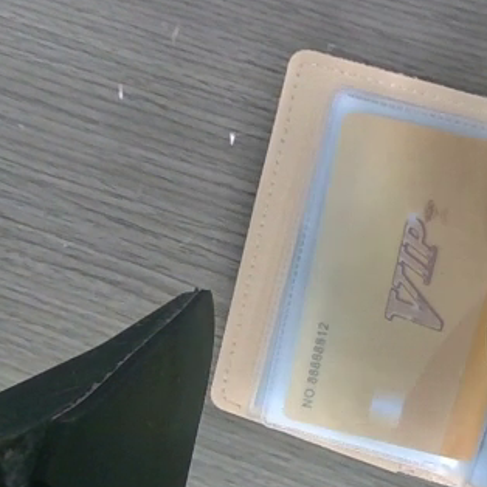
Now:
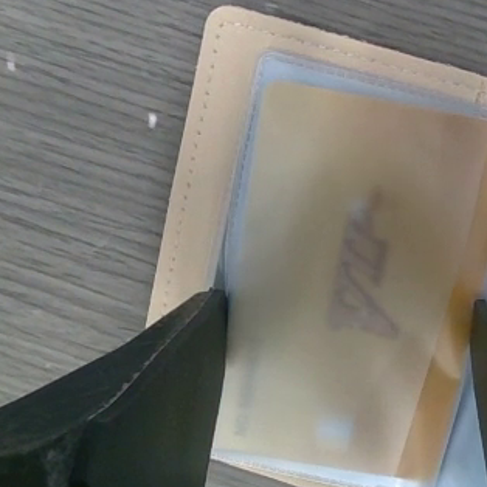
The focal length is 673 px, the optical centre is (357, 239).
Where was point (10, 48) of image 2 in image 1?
[120, 81]
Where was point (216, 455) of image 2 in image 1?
[276, 422]
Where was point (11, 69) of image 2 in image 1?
[121, 97]
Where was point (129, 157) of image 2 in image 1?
[212, 169]
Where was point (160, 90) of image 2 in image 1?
[239, 114]
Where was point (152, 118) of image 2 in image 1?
[232, 137]
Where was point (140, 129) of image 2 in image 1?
[222, 146]
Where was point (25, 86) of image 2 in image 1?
[131, 111]
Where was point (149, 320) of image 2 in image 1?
[224, 305]
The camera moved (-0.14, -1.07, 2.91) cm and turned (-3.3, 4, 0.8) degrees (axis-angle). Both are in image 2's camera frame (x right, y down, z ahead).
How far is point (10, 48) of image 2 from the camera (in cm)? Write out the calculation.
Match in image 1: (120, 81)
Lens distortion: small
Corrected for the turn = (120, 81) rotated by (3.3, -4, -0.8) degrees = (59, 38)
Disparity in x = 59 - 10 = 49 px
Pixels from centre = 59 - 357 = -298 px
Depth = (focal length * move right - pixels from centre * move ahead) / disparity = (673 * (-0.14) - (-298) * 2.91) / 49 = (-94.22 - (-867.18)) / 49 = 772.96 / 49 = 15.8 cm
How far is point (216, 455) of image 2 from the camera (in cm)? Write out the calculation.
Match in image 1: (276, 422)
Lens distortion: small
Corrected for the turn = (276, 422) rotated by (3.3, -4, -0.8) degrees = (232, 384)
Disparity in y = 384 - 455 = -71 px
Pixels from centre = 384 - 239 = 145 px
Depth = (focal length * move down - pixels from centre * move ahead) / disparity = (673 * (-1.07) - 145 * 2.91) / (-71) = (-720.11 - 421.95) / (-71) = -1142.06 / (-71) = 16.1 cm
